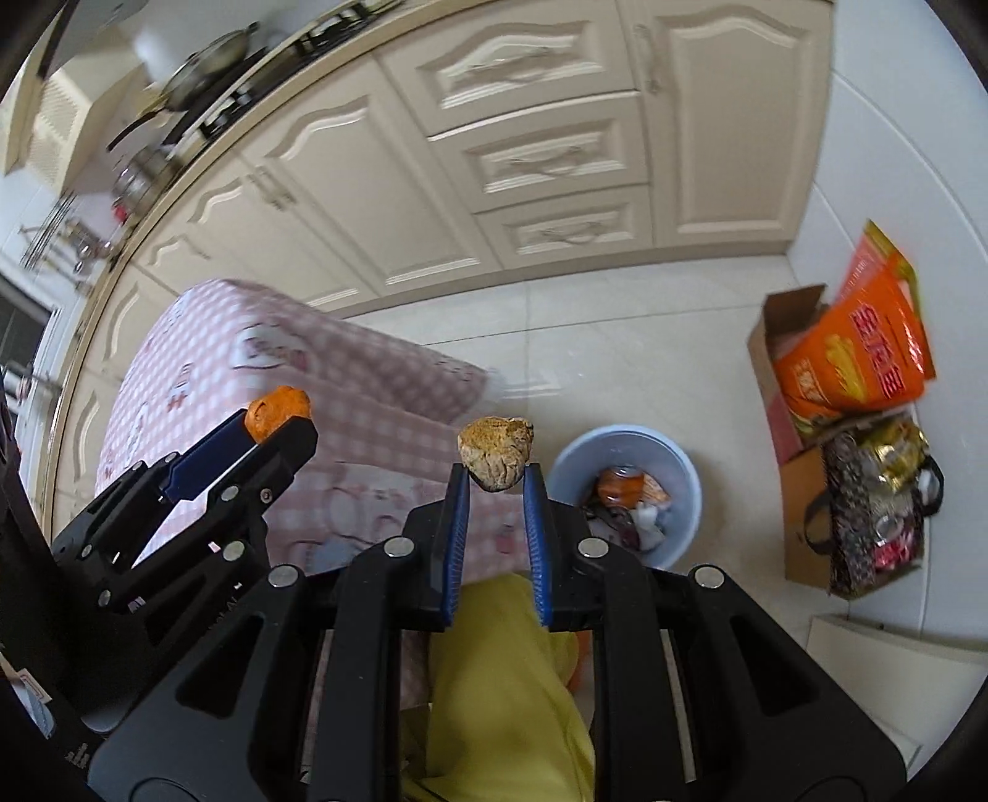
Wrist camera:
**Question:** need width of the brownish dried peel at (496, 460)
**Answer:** ~2.3 cm

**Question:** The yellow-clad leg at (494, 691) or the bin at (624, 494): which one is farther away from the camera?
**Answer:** the bin

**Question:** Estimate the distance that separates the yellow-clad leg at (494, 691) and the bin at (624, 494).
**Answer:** ~48.9 cm

